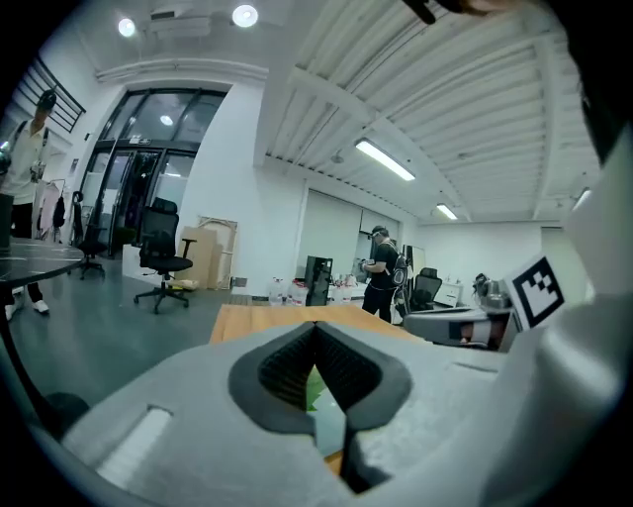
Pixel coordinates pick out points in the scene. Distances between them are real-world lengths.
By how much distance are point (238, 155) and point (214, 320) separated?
9.598 ft

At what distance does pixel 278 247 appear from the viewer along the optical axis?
2998 mm

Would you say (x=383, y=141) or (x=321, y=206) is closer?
(x=383, y=141)

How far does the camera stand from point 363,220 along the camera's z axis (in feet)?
13.525

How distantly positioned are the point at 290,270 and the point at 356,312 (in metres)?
2.263

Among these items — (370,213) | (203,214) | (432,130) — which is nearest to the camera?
(432,130)

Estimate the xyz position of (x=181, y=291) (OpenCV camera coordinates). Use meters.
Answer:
(-1.967, 0.593, 1.692)

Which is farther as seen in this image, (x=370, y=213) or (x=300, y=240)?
(x=370, y=213)

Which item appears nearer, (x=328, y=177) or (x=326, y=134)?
(x=326, y=134)

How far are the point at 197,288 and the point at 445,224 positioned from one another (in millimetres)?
6879

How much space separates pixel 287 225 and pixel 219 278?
1.667m

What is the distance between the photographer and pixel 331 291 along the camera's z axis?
120.44 inches

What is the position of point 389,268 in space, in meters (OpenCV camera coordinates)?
(0.865, 0.214, 1.672)

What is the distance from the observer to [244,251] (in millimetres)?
2702

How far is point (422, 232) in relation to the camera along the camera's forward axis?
15.944 ft

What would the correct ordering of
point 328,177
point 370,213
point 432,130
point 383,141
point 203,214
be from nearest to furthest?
point 432,130 → point 383,141 → point 203,214 → point 328,177 → point 370,213

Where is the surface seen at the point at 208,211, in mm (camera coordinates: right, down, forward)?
(-2002, -731, 2354)

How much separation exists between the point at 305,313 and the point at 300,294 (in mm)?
1815

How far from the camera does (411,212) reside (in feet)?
14.784

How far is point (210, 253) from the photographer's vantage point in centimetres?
222.6

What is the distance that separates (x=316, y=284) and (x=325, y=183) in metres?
2.309

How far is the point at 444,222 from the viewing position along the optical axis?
4.143m

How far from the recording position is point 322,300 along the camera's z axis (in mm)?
2827
